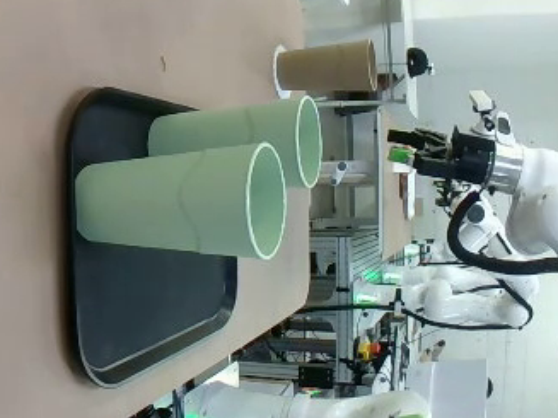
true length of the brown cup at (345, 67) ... 16.2 cm
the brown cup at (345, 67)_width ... 7.6 cm
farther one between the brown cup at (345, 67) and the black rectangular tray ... The brown cup
